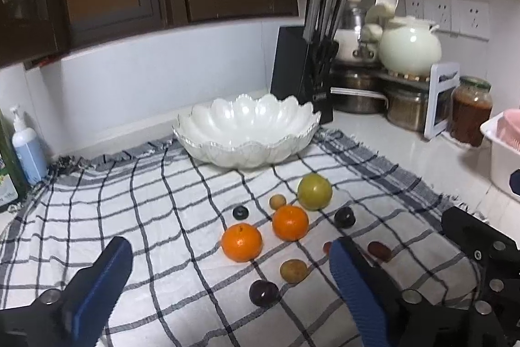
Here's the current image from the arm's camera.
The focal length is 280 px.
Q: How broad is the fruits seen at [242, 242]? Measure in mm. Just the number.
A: 47
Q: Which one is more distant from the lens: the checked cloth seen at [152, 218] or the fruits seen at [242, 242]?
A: checked cloth
